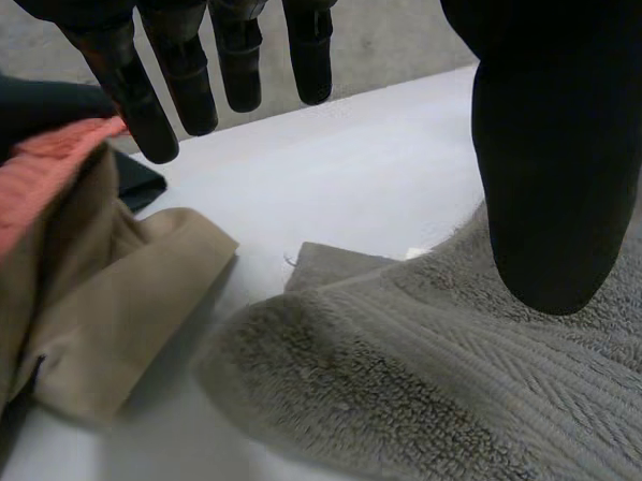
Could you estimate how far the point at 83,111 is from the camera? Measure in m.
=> 0.188 m
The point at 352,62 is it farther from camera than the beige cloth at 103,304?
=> Yes
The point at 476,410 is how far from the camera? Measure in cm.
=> 15.7 cm
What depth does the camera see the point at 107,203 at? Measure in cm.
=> 22.1 cm
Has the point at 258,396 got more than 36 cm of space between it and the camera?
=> No
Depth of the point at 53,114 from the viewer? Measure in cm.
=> 18.1 cm
